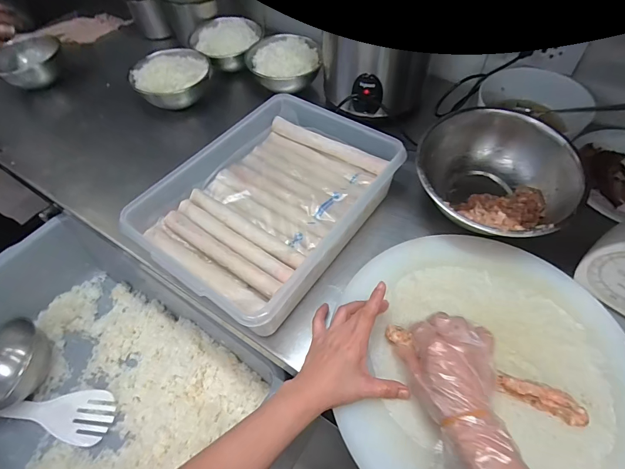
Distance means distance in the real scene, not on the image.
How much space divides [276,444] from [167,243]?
0.963 ft

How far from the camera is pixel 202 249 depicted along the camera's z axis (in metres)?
0.490

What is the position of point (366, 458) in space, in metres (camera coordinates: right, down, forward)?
(0.058, 0.244, 0.385)

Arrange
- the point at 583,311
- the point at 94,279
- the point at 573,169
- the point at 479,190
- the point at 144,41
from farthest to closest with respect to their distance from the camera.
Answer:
the point at 144,41
the point at 94,279
the point at 479,190
the point at 573,169
the point at 583,311

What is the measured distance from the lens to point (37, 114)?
940 millimetres

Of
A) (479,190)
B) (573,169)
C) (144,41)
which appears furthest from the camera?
(144,41)

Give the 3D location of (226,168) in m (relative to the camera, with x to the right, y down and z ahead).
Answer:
(-0.142, -0.108, 0.587)

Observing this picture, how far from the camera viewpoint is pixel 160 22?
0.960m

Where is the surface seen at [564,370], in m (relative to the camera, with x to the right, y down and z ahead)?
(0.300, 0.162, 0.419)

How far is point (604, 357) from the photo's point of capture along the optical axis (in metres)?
0.421

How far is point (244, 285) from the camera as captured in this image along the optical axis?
0.467 m

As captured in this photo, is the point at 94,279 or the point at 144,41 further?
the point at 144,41

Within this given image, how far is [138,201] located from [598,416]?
0.613 metres

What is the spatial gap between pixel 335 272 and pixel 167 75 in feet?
1.762

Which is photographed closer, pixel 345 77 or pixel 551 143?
pixel 551 143

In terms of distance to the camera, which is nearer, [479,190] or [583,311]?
[583,311]

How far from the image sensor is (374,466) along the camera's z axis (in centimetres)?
38.1

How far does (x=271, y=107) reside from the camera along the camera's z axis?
0.616 meters

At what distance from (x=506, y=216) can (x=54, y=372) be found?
0.876 meters

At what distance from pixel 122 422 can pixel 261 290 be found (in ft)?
1.494

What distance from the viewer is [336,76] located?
2.289ft

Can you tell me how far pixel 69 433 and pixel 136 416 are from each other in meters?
0.126

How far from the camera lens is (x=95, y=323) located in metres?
0.774
